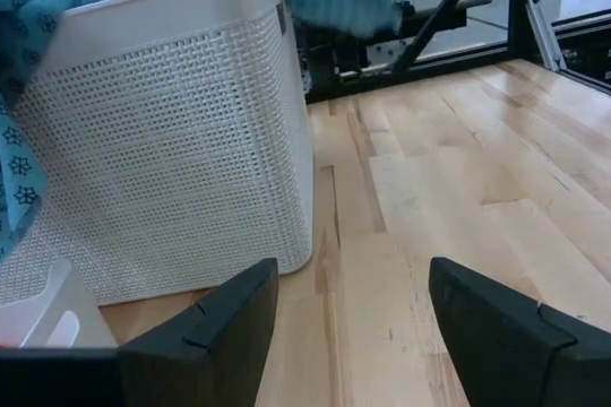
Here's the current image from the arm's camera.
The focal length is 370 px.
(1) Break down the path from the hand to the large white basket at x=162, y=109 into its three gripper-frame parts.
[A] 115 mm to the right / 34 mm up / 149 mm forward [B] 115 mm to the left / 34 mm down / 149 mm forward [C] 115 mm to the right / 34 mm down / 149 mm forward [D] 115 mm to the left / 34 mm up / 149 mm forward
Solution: D
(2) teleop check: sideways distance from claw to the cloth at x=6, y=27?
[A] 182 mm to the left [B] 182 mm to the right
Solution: A
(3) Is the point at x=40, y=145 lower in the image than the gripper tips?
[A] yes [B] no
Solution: B
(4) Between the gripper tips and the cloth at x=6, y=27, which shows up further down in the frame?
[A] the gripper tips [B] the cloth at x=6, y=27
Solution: A
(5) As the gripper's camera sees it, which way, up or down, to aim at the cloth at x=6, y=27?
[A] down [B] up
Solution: B
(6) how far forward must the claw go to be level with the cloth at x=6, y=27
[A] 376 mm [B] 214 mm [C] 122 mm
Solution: C
